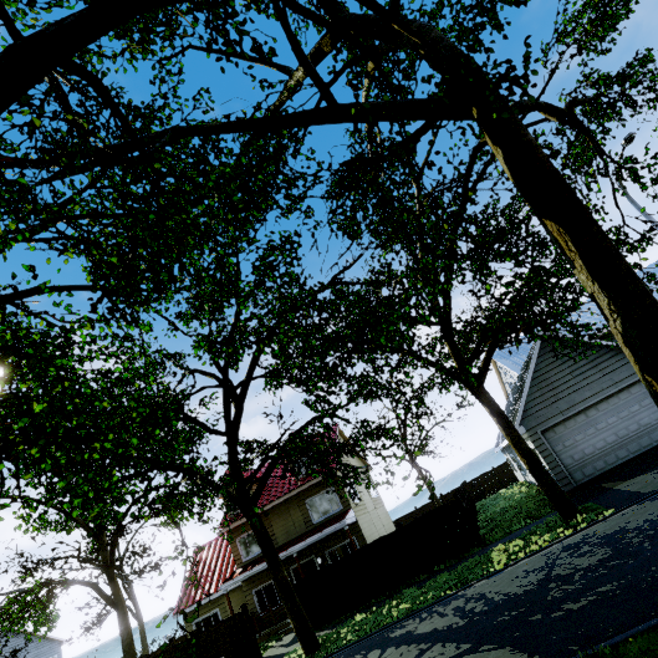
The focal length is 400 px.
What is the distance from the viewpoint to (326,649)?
13.2 meters

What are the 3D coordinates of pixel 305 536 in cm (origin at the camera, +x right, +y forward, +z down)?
(-126, 2198, 1165)

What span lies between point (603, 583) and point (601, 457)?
10.1 meters

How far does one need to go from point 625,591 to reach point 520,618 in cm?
216

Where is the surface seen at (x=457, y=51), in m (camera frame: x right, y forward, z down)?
(2.40, 7.40, -5.12)

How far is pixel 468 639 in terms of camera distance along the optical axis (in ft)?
26.2

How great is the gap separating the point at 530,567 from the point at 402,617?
450 centimetres

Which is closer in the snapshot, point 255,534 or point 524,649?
point 524,649

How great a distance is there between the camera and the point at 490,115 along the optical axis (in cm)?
658

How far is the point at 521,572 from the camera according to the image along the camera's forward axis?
1039 centimetres

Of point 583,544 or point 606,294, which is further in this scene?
point 583,544

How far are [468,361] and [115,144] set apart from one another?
518 inches

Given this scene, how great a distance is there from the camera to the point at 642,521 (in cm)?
927

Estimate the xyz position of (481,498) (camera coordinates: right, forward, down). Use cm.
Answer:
(1377, 3430, 1524)

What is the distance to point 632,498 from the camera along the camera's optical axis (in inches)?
456

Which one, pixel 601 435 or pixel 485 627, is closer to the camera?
pixel 485 627

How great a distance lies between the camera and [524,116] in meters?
15.2

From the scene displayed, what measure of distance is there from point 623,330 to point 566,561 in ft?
25.0

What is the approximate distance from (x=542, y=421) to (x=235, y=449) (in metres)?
13.2

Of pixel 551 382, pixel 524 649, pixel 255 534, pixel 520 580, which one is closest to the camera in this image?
pixel 524 649

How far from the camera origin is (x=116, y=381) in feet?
34.7

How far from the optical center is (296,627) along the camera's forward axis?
551 inches

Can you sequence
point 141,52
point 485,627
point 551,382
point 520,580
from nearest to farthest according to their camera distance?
point 485,627 → point 520,580 → point 141,52 → point 551,382
